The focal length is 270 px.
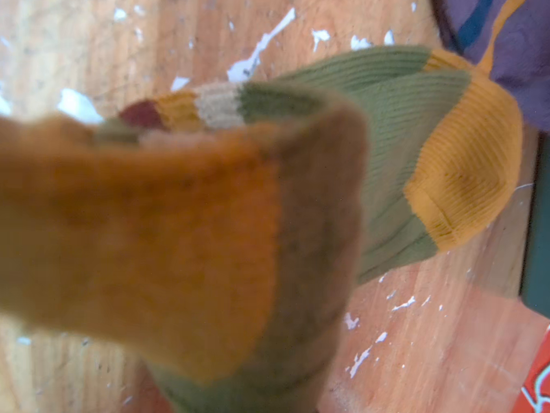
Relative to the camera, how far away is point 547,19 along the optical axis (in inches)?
5.40

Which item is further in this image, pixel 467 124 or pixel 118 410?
pixel 467 124

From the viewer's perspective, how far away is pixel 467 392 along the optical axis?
12.19 inches

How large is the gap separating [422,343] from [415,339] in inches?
0.49

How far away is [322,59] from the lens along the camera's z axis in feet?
0.305

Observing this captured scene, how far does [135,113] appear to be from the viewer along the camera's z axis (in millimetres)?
63

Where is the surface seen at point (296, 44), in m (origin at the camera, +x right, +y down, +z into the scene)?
(0.006, -0.047, 0.086)

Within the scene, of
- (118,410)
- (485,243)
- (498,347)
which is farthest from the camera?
(498,347)

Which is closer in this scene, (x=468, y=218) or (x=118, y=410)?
(x=118, y=410)

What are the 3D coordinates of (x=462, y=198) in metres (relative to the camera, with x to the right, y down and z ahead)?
(0.077, -0.003, 0.122)

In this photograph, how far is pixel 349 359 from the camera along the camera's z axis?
15.5 cm

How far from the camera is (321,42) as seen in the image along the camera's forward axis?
9.1cm

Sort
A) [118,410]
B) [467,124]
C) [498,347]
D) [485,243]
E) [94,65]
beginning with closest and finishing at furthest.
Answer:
[94,65], [118,410], [467,124], [485,243], [498,347]

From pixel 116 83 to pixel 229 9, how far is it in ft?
0.115

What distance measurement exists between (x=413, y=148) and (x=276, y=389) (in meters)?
0.094

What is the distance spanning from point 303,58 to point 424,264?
0.141 meters

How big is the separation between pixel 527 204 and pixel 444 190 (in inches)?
7.51

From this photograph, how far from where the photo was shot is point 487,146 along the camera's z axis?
0.111m

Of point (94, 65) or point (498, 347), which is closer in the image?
point (94, 65)

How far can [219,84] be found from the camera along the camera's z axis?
0.240 ft

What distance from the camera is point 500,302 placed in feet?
0.937

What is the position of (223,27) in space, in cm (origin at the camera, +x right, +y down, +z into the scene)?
(-1.4, -4.5, 7.2)
